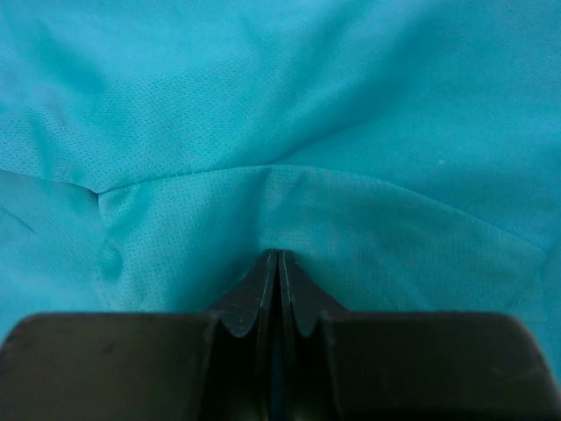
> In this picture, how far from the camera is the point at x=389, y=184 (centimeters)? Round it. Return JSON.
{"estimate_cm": 14}
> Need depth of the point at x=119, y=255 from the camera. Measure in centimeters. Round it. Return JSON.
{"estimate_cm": 14}
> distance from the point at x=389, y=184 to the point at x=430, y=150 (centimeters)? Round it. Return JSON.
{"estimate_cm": 2}
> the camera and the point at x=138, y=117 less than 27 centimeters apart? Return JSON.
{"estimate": true}
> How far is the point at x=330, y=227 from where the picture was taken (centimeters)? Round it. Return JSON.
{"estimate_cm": 14}
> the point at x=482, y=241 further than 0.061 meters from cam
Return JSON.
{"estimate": true}
